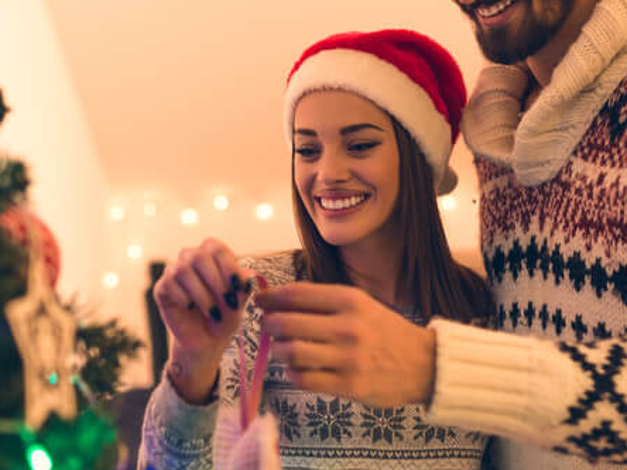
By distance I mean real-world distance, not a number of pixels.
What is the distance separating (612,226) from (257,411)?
0.41 metres

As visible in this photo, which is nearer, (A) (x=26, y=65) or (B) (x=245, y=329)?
(B) (x=245, y=329)

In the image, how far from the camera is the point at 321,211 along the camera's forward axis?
3.84 ft

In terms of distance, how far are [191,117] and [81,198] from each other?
53cm

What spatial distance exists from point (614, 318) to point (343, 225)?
328 mm

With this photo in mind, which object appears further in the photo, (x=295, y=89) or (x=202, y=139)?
(x=202, y=139)

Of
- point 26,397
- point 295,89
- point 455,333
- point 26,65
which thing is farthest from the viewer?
point 26,65

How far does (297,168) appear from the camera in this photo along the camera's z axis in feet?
4.01

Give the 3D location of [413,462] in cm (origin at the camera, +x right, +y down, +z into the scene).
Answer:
(11, 25, 110)

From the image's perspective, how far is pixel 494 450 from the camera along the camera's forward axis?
1.14m

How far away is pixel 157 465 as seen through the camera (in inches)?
41.7

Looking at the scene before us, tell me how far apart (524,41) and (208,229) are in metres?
3.22

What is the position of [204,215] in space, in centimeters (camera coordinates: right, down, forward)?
(-47, -9, 422)

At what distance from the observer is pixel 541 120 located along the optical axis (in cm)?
104

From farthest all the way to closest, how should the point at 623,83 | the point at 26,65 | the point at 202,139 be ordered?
1. the point at 202,139
2. the point at 26,65
3. the point at 623,83

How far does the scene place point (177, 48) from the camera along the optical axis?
3602 mm

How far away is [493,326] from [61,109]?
2766mm

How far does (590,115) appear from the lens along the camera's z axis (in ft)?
3.35

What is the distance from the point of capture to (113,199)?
13.9 ft

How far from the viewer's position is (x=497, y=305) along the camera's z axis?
1.16m

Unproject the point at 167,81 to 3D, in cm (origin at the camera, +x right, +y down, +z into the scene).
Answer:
(-56, -59, 376)

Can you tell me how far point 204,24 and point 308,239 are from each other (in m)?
2.42

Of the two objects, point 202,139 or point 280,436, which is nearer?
point 280,436
